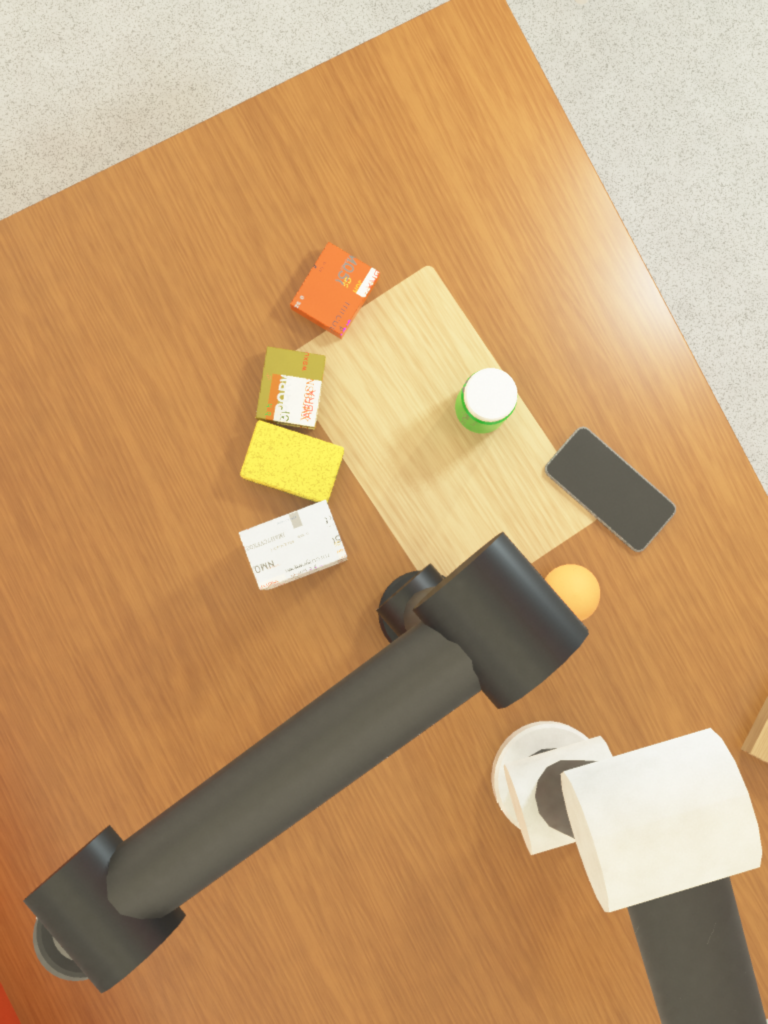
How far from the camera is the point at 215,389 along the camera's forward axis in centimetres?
148.7

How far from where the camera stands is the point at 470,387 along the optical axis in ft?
4.557

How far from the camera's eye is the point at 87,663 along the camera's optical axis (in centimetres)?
146.4

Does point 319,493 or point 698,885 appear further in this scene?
point 319,493

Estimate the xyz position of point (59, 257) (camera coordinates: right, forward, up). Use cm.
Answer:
(-38.1, 149.1, 29.9)

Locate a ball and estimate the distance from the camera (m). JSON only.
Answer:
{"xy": [576, 588], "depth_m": 1.419}

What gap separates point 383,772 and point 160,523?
387mm

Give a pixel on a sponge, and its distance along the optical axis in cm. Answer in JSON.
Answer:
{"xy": [292, 462], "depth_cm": 145.1}

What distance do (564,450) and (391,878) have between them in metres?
0.534

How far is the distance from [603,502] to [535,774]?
1.136 feet

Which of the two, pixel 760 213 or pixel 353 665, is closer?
pixel 353 665

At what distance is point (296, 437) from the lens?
4.765ft

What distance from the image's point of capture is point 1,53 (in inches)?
89.87

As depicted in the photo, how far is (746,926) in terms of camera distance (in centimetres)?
146.7

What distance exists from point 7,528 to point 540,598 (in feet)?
2.872

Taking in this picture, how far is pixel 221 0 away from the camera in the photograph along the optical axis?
2300 mm

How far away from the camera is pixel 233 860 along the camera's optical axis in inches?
33.07

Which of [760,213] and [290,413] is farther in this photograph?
[760,213]

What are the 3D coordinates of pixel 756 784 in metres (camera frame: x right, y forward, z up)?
(0.433, 1.477, -0.317)
